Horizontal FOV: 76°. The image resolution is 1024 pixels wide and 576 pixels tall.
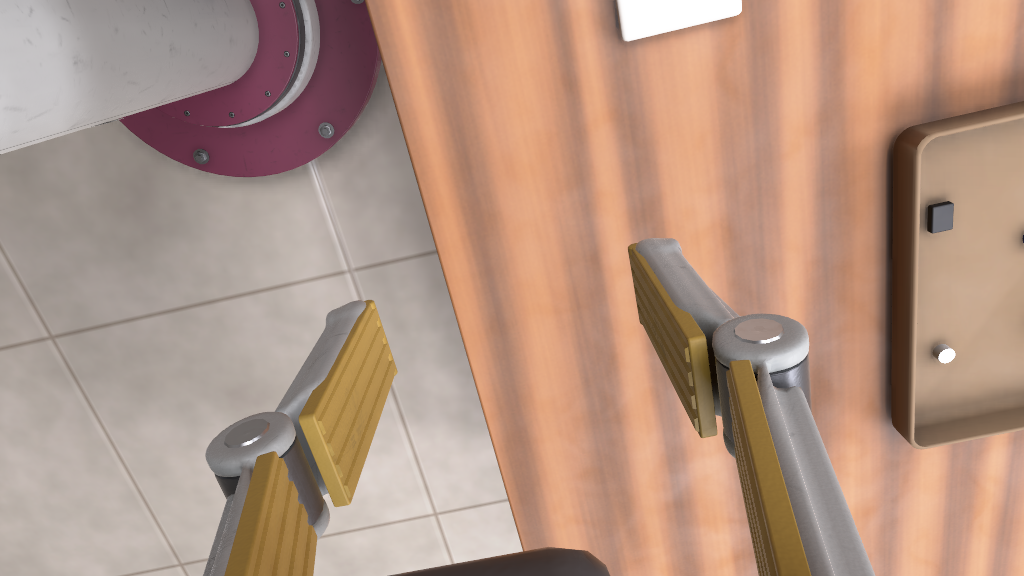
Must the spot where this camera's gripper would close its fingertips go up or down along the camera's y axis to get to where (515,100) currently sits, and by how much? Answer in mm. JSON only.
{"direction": "up", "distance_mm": 110}

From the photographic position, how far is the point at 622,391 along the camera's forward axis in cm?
41.5

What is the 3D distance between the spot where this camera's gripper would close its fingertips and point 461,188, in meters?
0.201

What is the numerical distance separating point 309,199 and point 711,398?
1132 millimetres

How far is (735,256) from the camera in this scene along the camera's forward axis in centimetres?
38.1

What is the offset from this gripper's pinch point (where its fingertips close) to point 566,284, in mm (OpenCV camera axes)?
(33, -15, 212)

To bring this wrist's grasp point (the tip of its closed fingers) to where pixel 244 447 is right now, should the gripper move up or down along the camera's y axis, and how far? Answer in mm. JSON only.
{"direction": "down", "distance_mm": 18}

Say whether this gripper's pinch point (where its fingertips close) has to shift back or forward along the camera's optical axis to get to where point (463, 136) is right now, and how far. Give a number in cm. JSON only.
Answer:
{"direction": "forward", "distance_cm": 17.7}

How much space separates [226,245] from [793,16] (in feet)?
3.607

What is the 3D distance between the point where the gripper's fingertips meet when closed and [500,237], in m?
0.204

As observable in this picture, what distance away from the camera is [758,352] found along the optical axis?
4.59 inches

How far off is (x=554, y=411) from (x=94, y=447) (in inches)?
52.36

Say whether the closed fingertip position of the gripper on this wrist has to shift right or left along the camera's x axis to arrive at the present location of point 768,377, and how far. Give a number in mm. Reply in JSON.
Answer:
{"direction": "right", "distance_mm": 44}

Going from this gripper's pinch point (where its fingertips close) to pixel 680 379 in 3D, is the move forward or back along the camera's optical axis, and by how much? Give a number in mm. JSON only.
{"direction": "back", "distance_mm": 31}

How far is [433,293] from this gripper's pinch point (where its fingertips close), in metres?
1.093

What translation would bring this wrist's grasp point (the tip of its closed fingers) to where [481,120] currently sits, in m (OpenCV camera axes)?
(-0.015, -0.101, 0.174)

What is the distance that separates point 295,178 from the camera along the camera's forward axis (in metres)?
1.160

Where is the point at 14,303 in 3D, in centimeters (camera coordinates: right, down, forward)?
(-93.5, 2.9, 123.7)

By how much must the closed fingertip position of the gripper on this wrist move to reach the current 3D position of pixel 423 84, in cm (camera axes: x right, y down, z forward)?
(-4.5, -11.7, 16.6)

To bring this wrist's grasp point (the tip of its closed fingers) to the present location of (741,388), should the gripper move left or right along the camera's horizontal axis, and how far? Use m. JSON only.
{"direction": "right", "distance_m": 0.039}
